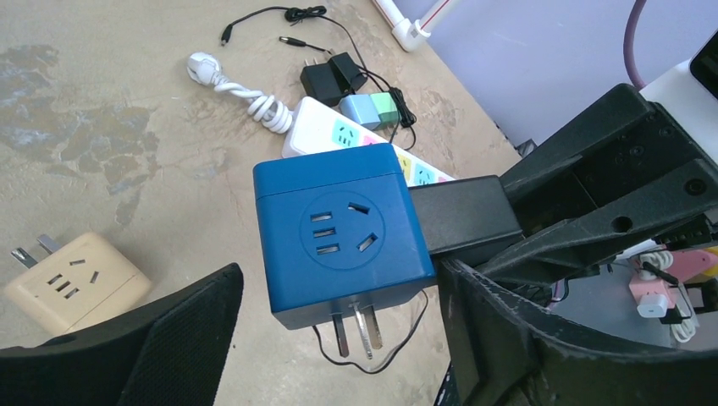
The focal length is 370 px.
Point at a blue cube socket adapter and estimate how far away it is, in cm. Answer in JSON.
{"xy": [347, 262], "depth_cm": 12.5}
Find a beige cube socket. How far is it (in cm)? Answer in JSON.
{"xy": [83, 285], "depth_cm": 22.7}
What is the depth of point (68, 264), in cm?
22.6
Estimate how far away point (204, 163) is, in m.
0.356
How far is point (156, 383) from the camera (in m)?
0.081
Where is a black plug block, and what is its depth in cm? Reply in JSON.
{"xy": [350, 78], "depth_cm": 47.9}
